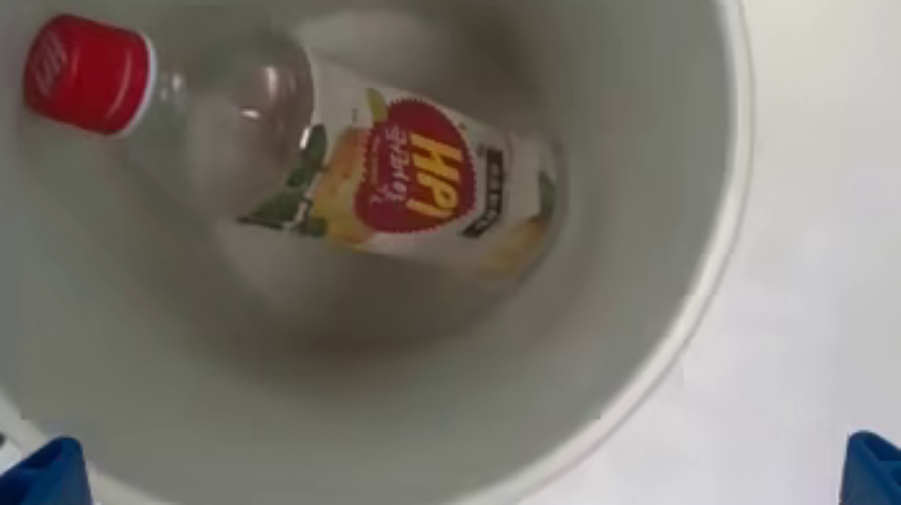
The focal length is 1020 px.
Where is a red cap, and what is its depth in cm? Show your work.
Location: (73, 71)
Endpoints: (26, 58), (146, 90)
Span in the image = √((146 - 26)² + (90 - 58)²) = 124 px
Real span ≈ 3.4 cm
Distance = focal length · real span / span in the image = 1020 · 3.4 / 124 = 28.0 cm
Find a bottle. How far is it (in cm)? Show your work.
Location: (262, 128)
Endpoints: (272, 225), (310, 53)
Span in the image = √((310 - 272)² + (225 - 53)²) = 176 px
Real span ≈ 5.8 cm
Distance = focal length · real span / span in the image = 1020 · 5.8 / 176 = 33.6 cm
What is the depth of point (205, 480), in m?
0.258
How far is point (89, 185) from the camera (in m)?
0.333
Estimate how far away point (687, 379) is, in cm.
46.7
